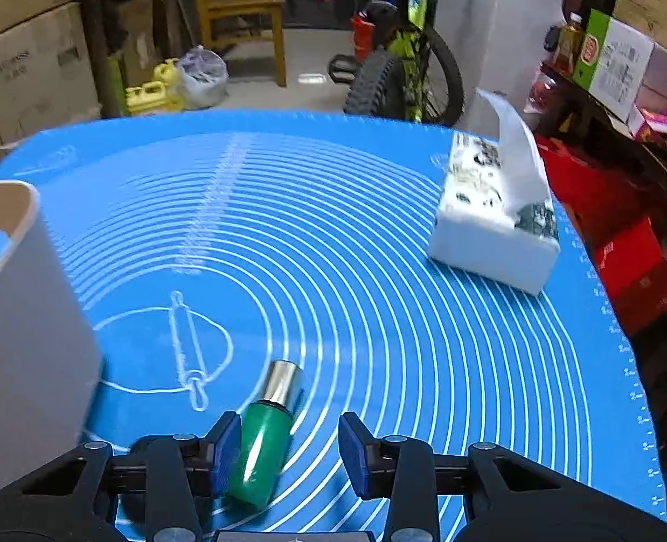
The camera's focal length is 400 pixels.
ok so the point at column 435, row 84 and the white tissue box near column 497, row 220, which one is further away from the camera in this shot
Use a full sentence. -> From the camera's viewpoint, the farther of the point at column 435, row 84 and the white tissue box near column 497, row 220 is the point at column 435, row 84.
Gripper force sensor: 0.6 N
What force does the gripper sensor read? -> 0.6 N
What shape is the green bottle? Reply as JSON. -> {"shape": "cylindrical"}
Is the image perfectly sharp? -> No, slightly soft
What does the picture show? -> A black gripper reaches over a blue mat holding a small green bottle, a tissue pack and a pale container, with a cluttered room behind.
